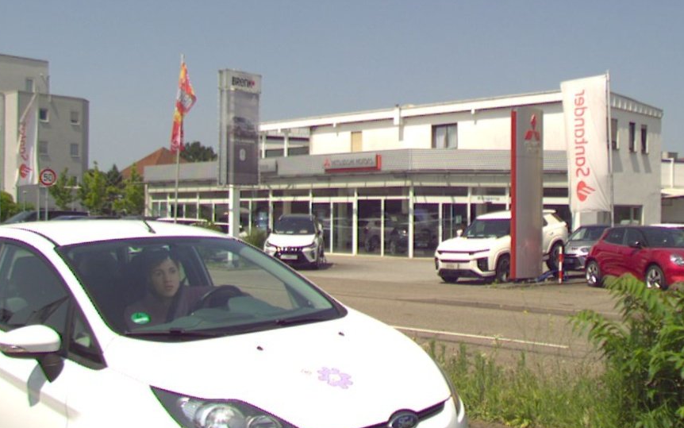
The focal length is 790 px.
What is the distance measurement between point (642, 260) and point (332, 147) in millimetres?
25939

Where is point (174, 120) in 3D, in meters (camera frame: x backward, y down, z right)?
(-27.56, -3.15, -5.77)

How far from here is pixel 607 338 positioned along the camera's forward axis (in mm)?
11128

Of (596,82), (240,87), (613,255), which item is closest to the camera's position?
(613,255)

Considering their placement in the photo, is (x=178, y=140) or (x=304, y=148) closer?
(x=178, y=140)

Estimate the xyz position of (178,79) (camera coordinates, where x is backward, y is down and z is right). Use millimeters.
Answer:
(-27393, -4508, -5606)

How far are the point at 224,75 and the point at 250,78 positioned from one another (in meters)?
1.11

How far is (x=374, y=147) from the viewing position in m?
40.0

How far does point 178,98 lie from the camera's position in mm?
27526

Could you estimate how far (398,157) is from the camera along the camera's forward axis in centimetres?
3223

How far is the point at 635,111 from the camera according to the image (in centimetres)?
3547

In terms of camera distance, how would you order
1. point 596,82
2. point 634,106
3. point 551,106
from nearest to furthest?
point 596,82 → point 551,106 → point 634,106

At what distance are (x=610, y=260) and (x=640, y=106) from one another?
1918 centimetres

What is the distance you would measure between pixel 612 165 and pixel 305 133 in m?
24.7

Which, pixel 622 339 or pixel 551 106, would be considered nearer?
pixel 622 339

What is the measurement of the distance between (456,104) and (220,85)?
13.3m

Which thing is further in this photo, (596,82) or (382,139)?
(382,139)

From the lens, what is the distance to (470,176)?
31.2 m

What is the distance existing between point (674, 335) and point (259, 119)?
18.3 metres

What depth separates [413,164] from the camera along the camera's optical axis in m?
31.8

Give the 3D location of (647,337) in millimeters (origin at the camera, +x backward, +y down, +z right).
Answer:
(-11278, 1717, 4419)

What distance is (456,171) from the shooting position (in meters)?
31.8

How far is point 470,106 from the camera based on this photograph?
35.5 metres
